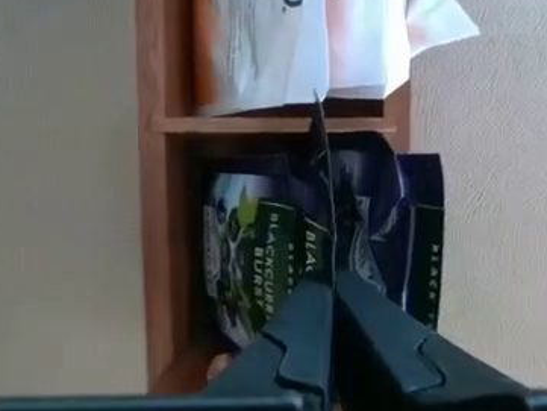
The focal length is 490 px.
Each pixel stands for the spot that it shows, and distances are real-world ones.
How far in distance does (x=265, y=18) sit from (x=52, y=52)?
104mm

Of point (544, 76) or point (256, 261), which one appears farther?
point (544, 76)

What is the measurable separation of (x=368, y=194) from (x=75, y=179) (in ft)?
0.410

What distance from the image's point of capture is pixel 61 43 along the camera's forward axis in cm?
18.8

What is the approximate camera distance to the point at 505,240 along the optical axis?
0.184 m

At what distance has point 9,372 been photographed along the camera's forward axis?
0.201 meters

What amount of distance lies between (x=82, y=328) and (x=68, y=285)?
1.8cm

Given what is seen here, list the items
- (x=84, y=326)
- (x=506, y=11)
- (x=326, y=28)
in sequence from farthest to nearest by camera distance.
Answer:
1. (x=84, y=326)
2. (x=506, y=11)
3. (x=326, y=28)

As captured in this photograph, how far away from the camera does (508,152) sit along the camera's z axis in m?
0.181

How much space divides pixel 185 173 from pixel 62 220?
77 millimetres

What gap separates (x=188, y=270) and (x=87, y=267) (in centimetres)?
7.1

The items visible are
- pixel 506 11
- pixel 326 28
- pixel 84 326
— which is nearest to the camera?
pixel 326 28

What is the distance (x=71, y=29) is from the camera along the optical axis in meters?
0.187

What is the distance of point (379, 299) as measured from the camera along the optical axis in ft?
0.288

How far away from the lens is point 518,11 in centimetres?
17.6

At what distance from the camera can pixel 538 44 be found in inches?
6.96

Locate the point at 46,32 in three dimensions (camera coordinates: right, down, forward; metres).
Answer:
(-0.086, -0.066, 0.188)

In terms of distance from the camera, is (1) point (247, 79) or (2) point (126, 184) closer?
(1) point (247, 79)

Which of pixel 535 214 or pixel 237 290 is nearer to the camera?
pixel 237 290

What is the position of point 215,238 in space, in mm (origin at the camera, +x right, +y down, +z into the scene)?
(-16, 9, 138)

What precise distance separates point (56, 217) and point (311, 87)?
12.6cm

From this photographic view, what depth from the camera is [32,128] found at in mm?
191

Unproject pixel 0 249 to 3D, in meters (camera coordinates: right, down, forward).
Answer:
(-0.108, 0.017, 0.197)
